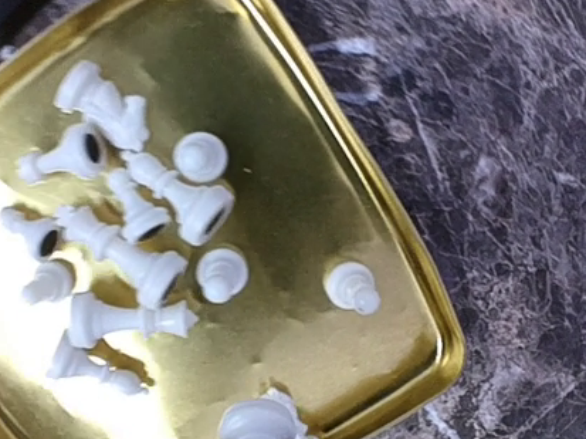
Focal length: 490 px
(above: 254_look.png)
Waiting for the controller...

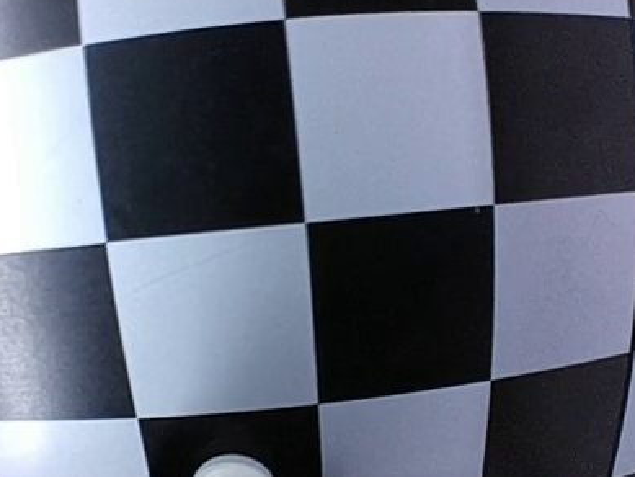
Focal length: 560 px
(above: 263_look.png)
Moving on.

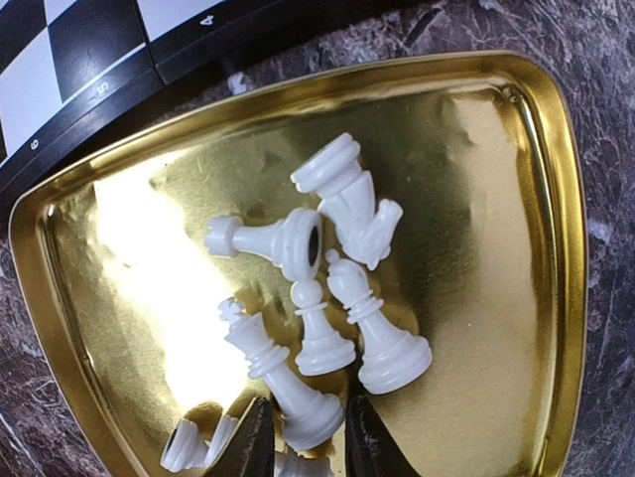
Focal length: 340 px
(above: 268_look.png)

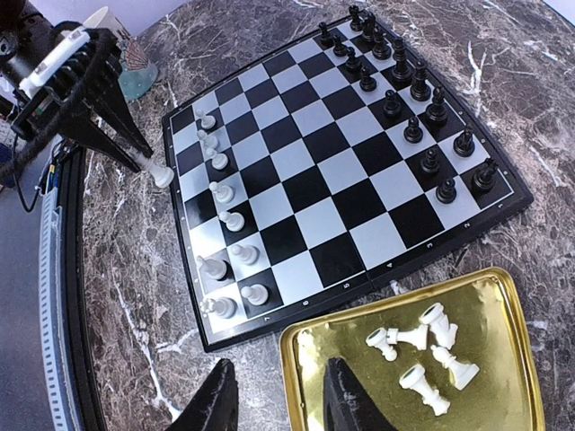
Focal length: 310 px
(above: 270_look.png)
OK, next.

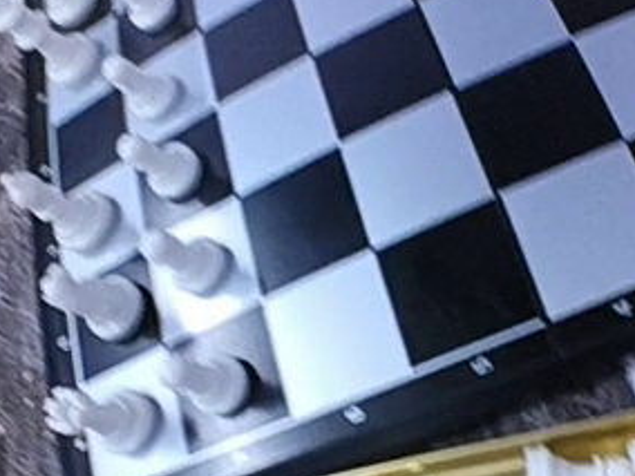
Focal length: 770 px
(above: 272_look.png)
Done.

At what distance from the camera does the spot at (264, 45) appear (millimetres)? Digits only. 221
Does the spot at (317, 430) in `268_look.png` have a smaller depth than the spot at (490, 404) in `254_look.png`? yes
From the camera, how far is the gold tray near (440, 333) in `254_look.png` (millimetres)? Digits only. 171
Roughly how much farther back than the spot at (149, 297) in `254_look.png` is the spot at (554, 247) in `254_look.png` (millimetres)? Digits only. 35
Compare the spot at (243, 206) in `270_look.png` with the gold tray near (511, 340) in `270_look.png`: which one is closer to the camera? gold tray near (511, 340) in `270_look.png`
